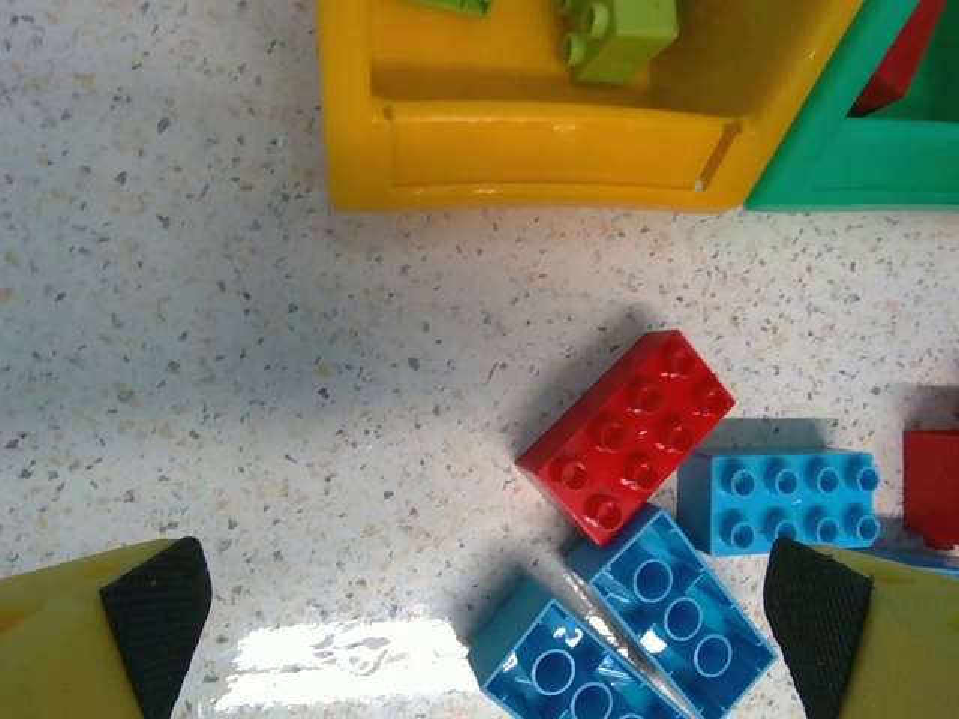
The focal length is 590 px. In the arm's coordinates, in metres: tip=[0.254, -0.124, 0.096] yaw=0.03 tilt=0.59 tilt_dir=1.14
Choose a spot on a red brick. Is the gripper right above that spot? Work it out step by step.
Red brick: at (627, 436)
Going straight down, the gripper lands at: (408, 484)
Offset right in the picture ≈ 0.060 m
Offset up in the picture ≈ 0.015 m
Picture right, in the arm's axes = (cos(yaw), sin(yaw)) = (cos(0.03), sin(0.03)) = (1.000, 0.030)
Picture up, in the arm's axes = (-sin(yaw), cos(yaw)) = (-0.030, 1.000)
Move = offset right × picture right + offset up × picture up = 0.060 × (1.000, 0.030) + 0.015 × (-0.030, 1.000) = (0.060, 0.017) m
Target = tip + move = (0.254, -0.124) + (0.060, 0.017) = (0.314, -0.107) m
Distance to move = √(0.060² + 0.017²) = 0.062 m
Lined up (within 0.02 m)? 0.062 ≥ 0.02, so no
